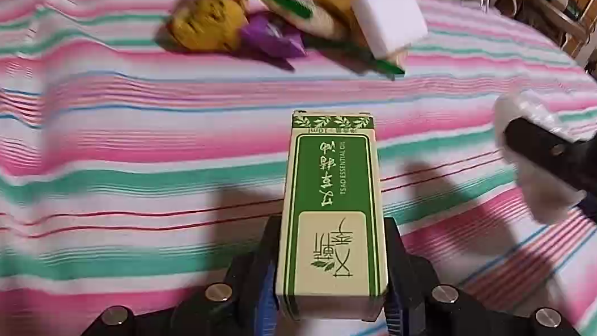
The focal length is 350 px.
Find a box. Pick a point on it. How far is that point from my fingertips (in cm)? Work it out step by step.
Where the fingertips would meet: pixel (327, 225), depth ≈ 13.1 cm
Box: pixel (333, 269), depth ≈ 9.0 cm
Forward = object depth − fingertip depth = 9.0 − 13.1 = -4.1 cm
Right of the fingertips ≈ 0.1 cm
Down from the fingertips ≈ 0.2 cm
Total distance = √(forward² + right² + down²) = √((-4.1)² + 0.1² + 0.2²) = 4.1 cm
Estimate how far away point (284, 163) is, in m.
0.20
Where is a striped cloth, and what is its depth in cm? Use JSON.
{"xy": [128, 164], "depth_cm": 15.8}
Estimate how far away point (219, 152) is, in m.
0.19
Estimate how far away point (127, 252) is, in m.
0.13
